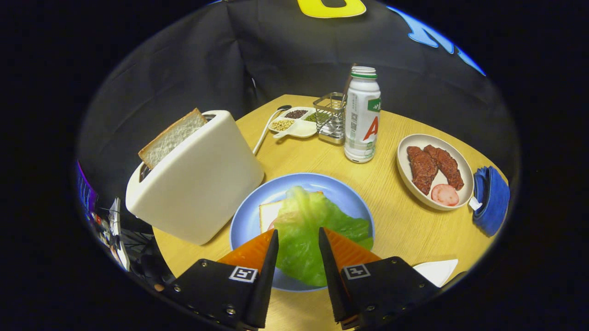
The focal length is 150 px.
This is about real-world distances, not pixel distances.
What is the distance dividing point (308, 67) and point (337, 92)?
0.174 meters

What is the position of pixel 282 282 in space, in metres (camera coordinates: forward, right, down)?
(0.146, -0.023, 0.170)

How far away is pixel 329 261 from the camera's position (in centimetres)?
8.3

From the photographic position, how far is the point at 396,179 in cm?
24.0

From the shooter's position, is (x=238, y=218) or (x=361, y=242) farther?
(x=238, y=218)

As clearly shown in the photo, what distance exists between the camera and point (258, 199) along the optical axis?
0.780 feet

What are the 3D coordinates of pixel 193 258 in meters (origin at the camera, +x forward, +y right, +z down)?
(0.187, -0.208, 0.195)

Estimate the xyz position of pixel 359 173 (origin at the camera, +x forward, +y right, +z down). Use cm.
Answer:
(27.2, 11.4, 0.3)

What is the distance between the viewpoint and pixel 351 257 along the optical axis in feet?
0.275

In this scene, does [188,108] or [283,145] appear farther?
[188,108]

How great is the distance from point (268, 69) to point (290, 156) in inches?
25.60

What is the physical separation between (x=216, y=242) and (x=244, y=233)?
0.075 metres

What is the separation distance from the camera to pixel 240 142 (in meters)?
0.213

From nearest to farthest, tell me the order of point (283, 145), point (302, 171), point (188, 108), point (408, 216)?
point (408, 216) < point (302, 171) < point (283, 145) < point (188, 108)

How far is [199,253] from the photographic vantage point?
19.7 cm

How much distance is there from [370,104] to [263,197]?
23.4 cm

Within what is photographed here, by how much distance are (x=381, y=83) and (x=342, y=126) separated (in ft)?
1.024

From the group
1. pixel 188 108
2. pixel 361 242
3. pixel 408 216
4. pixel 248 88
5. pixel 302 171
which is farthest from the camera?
pixel 248 88

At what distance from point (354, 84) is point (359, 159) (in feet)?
0.525

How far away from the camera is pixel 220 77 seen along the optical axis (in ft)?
2.053

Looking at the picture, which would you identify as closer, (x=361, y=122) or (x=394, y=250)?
(x=394, y=250)

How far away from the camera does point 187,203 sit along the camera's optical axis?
159 millimetres

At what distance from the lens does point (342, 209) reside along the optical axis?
0.216 meters
